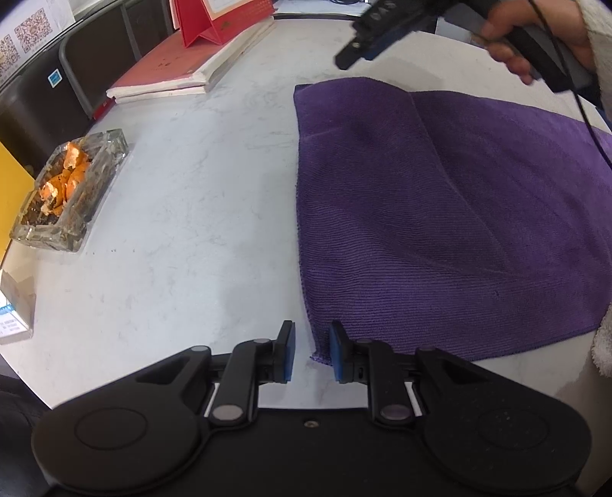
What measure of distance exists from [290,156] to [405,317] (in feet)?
0.53

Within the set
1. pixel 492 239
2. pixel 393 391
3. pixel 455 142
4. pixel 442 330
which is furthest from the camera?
pixel 455 142

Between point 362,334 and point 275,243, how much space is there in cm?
8.6

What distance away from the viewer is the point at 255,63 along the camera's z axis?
322 mm

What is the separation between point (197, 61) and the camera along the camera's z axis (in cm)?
28.3

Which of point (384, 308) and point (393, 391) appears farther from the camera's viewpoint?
point (384, 308)

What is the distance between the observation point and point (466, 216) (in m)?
0.20

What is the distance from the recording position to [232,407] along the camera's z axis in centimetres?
6.2

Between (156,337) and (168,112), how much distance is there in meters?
0.27

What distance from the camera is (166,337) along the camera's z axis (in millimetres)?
174

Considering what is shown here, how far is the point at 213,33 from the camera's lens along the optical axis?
0.941 ft

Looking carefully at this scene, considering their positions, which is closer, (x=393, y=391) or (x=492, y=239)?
(x=393, y=391)

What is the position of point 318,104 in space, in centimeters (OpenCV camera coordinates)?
(0.7, -15.9, 25.2)

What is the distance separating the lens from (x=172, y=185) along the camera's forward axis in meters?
0.23

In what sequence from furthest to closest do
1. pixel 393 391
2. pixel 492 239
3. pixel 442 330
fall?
pixel 492 239
pixel 442 330
pixel 393 391

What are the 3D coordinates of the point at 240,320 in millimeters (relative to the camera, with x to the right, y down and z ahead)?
(-46, 36, 177)

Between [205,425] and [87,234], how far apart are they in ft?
0.85

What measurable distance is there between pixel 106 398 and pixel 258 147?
234 millimetres

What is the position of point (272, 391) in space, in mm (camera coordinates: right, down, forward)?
(-24, 76, 157)

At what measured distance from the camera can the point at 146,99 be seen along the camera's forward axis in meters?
0.31

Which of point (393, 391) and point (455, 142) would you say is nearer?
point (393, 391)

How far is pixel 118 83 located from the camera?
0.28 meters

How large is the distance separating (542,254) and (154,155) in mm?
382
